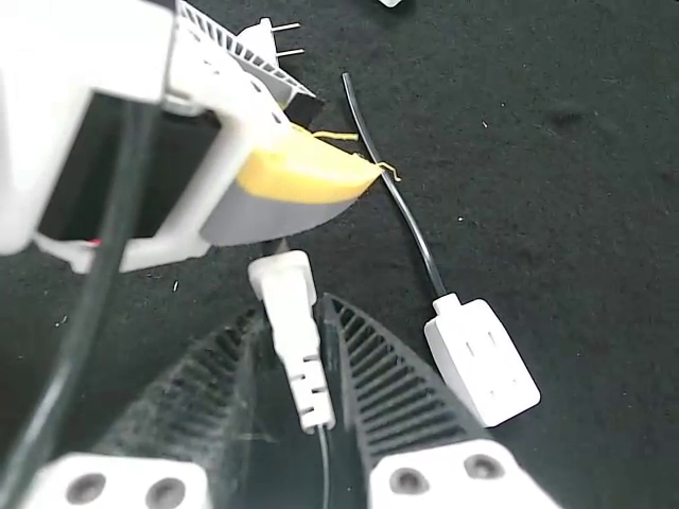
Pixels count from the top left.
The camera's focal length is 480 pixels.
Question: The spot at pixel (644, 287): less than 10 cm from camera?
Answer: no

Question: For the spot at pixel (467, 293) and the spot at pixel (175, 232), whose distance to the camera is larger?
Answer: It would be the spot at pixel (467, 293).

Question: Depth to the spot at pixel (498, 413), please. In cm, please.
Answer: 19.0 cm from the camera.

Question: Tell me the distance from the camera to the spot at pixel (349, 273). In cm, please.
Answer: Approximately 22.6 cm.

